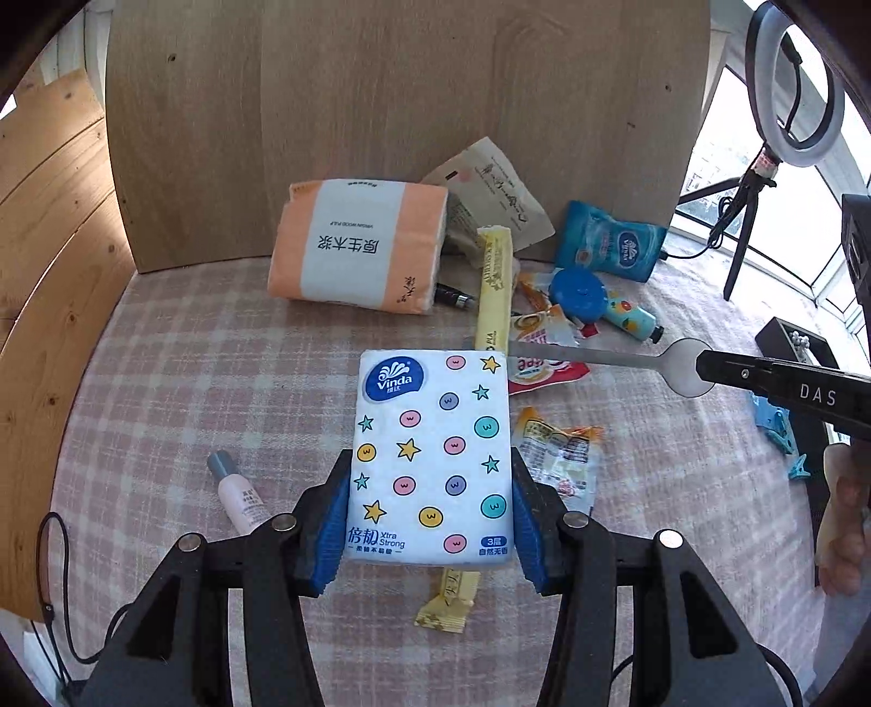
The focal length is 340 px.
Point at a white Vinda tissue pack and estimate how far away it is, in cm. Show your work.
Position in the image: (433, 452)
Opposite edges: (352, 459), (509, 460)
Apparent size = sqrt((509 - 352)^2 + (460 - 459)^2) = 157 px
Actual size ≈ 4.7 cm
Distance from the camera = focal length * actual size / apparent size = 340 * 4.7 / 157 = 10.2 cm
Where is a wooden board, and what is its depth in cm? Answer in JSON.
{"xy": [381, 109], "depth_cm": 18.5}
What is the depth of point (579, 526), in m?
0.070
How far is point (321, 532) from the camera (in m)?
0.072
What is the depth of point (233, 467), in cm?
15.0
